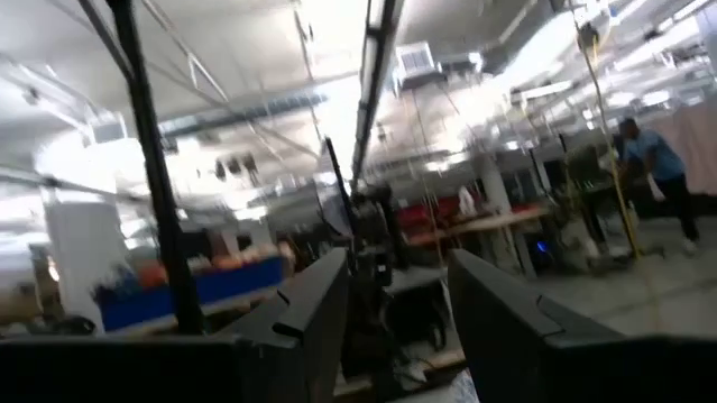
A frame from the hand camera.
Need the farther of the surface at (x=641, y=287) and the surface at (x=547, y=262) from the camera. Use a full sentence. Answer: For the surface at (x=641, y=287) versus the surface at (x=547, y=262), the deeper object is the surface at (x=547, y=262).
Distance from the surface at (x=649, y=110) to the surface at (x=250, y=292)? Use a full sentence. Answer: The surface at (x=250, y=292) and the surface at (x=649, y=110) sit about 13.4 ft from each other.
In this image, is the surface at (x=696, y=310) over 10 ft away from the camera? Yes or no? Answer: no
